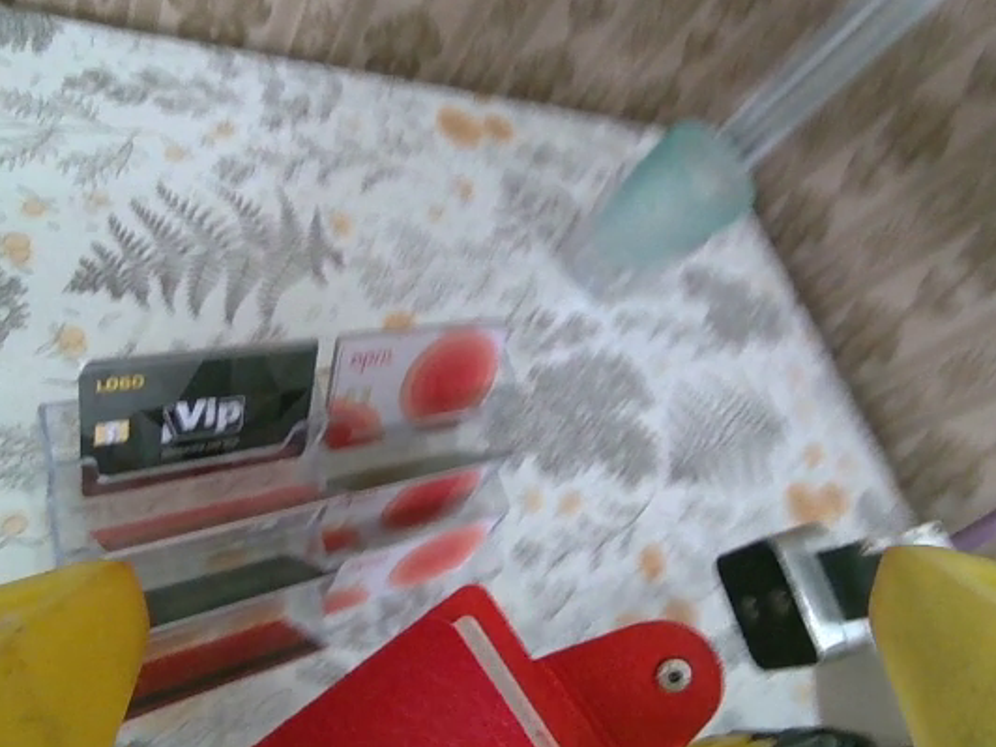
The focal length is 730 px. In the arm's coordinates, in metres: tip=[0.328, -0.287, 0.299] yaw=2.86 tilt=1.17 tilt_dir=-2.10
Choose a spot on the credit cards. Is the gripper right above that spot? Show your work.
Credit cards: at (203, 416)
Spot straight below the gripper: (272, 716)
Offset right in the picture ≈ -0.025 m
Offset up in the picture ≈ 0.110 m
Picture right, in the arm's axes = (cos(yaw), sin(yaw)) = (cos(2.86), sin(2.86)) = (-0.961, 0.278)
Picture up, in the arm's axes = (-sin(yaw), cos(yaw)) = (-0.278, -0.961)
Move = offset right · picture right + offset up · picture up = -0.025 · (-0.961, 0.278) + 0.110 · (-0.278, -0.961) = (-0.007, -0.113) m
Target = tip + move = (0.328, -0.287) + (-0.007, -0.113) = (0.321, -0.400) m
Length of the move = √((-0.007)² + (-0.113)²) = 0.113 m
Lined up (within 0.02 m)? 0.113 ≥ 0.02, so no
